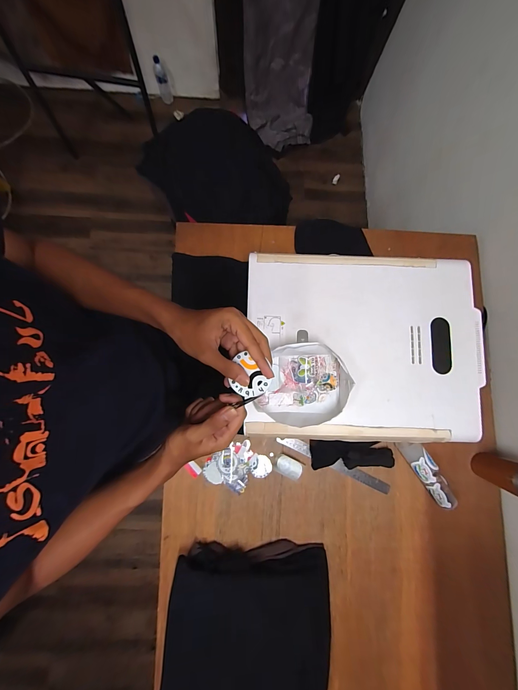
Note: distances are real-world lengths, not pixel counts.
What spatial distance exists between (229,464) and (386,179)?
1.769 m

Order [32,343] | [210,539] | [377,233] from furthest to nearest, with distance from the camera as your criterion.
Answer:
[377,233]
[210,539]
[32,343]

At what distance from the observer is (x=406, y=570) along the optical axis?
2.244 feet

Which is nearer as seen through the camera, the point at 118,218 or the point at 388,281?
the point at 388,281

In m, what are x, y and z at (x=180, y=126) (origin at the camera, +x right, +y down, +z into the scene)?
(-0.281, -0.781, 0.954)

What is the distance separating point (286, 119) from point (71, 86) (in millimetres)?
1282

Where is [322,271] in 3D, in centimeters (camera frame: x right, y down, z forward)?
(14.2, -16.2, 59.1)

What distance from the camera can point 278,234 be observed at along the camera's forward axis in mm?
771

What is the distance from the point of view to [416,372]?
567 millimetres

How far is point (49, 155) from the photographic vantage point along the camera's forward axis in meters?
1.581

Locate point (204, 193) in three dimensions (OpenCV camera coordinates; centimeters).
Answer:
(-20.9, -57.4, 101.2)

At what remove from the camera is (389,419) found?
551 mm

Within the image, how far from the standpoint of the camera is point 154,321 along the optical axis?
0.357m

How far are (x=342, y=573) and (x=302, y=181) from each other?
189.9 centimetres

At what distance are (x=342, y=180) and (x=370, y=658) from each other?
2.071m

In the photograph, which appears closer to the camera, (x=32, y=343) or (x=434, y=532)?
(x=32, y=343)

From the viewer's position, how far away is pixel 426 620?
0.669 meters

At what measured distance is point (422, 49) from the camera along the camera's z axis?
54.77 inches

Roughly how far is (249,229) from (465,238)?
2.165 ft

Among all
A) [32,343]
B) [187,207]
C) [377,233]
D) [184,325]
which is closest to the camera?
[32,343]

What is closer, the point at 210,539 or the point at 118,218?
the point at 210,539

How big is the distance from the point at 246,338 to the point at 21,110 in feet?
7.430

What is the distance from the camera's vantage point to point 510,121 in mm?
1204
